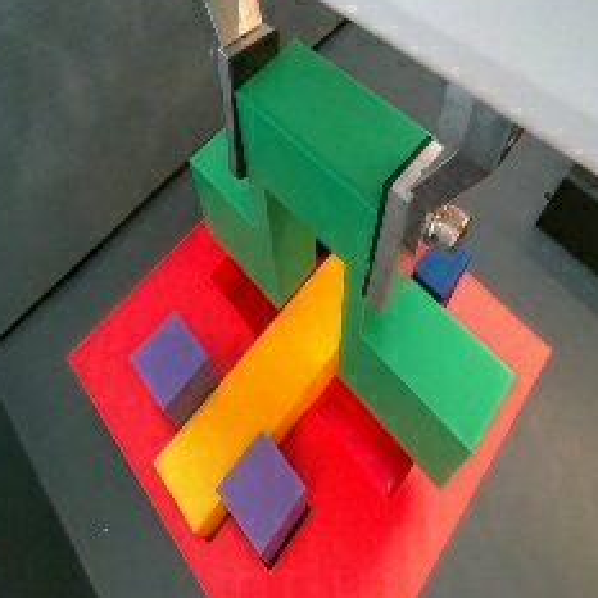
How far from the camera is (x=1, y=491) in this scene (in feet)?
0.820

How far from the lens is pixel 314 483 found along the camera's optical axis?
236mm

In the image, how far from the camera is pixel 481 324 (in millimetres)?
274

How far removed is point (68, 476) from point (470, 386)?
10.96 inches

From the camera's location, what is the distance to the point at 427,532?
22.6cm

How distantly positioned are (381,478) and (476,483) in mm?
57

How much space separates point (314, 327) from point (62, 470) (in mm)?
206

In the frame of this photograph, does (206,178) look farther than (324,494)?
No

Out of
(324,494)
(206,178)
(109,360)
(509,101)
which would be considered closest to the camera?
(509,101)

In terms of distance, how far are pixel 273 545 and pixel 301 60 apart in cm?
16.6

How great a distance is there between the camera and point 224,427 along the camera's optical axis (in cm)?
22.0

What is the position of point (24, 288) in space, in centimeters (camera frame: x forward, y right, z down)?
(32.7, -23.0, -0.6)

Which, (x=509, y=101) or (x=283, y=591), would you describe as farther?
(x=283, y=591)

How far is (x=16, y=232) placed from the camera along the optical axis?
1.050 ft

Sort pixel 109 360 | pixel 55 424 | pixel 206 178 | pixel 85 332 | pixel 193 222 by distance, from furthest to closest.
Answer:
pixel 193 222 > pixel 85 332 > pixel 55 424 > pixel 109 360 > pixel 206 178

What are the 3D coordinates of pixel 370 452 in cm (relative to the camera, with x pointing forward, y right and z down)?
(27.1, 4.8, 7.7)

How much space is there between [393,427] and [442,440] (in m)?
0.035

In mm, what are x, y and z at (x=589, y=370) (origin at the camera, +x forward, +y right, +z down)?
(318, 227, 42)

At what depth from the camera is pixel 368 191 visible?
123 mm

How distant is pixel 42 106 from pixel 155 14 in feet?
0.383

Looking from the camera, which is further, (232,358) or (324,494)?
(232,358)

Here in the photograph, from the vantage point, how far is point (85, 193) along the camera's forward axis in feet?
1.130

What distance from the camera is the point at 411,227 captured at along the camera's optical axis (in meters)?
0.116
